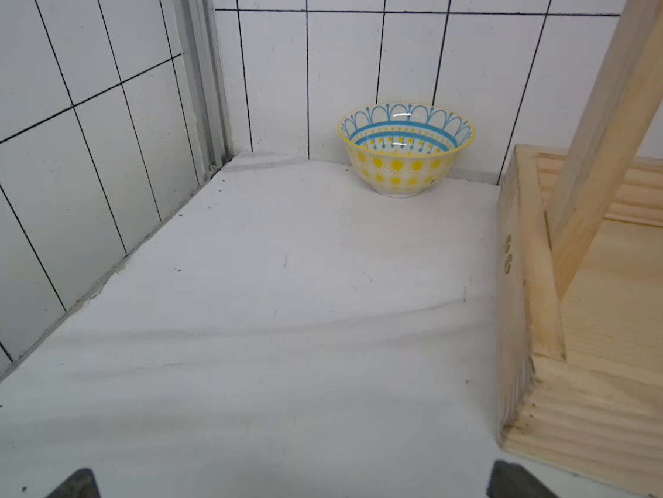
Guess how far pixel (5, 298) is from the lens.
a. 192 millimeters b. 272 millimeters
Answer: b
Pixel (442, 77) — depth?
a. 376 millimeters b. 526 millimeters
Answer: a
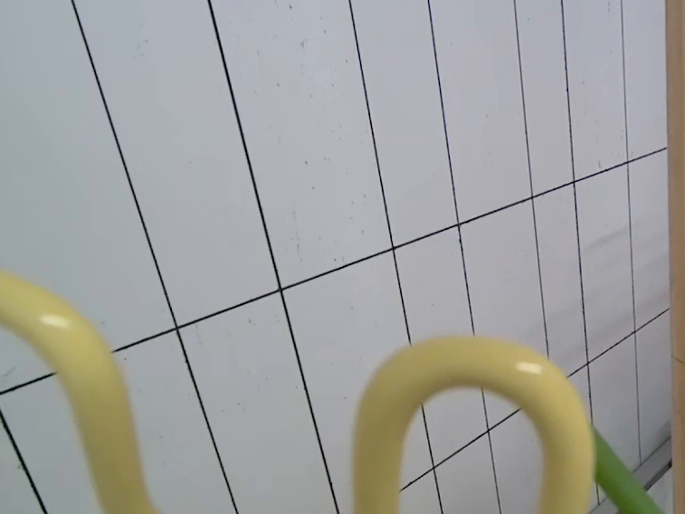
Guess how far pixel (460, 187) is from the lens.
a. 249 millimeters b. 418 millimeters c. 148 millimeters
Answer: b
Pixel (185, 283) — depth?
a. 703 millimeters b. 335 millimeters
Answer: b
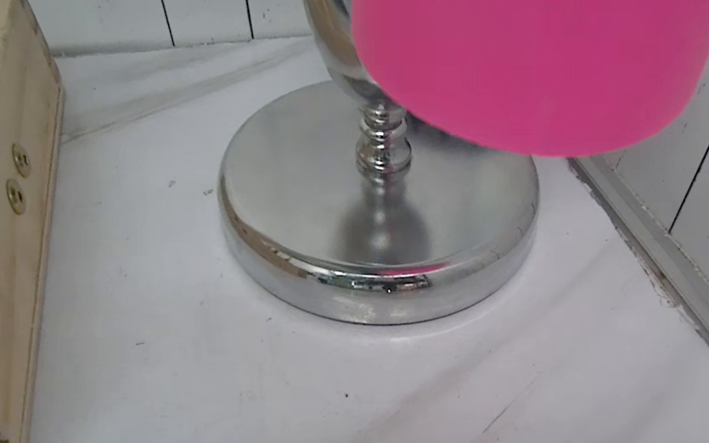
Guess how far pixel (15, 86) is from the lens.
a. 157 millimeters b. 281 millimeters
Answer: b
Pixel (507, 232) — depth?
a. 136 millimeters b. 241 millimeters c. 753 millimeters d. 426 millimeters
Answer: b
